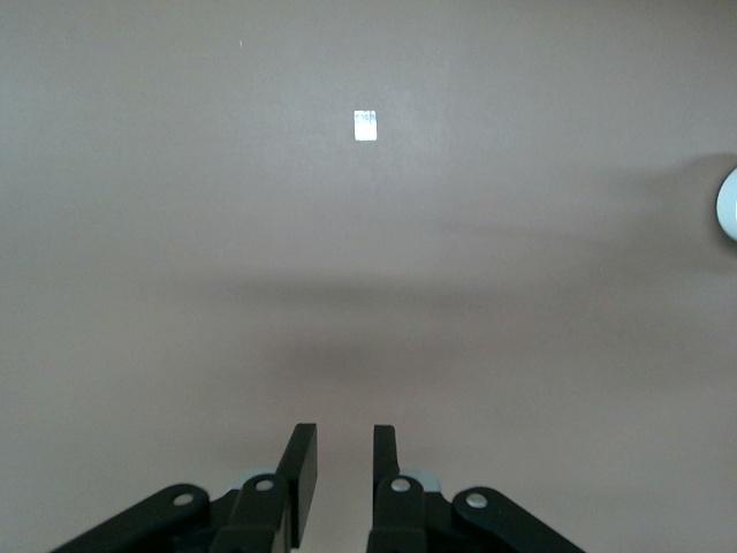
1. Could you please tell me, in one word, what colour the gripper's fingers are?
Black
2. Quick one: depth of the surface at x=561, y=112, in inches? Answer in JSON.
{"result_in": 19.5}
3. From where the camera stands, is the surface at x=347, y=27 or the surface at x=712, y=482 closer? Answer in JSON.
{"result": "surface at x=347, y=27"}
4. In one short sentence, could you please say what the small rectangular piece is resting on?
The small rectangular piece is on the plain, flat surface.
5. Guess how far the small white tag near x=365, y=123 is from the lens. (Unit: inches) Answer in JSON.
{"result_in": 19.6}
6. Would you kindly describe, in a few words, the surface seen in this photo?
A plain, smooth greyish surface
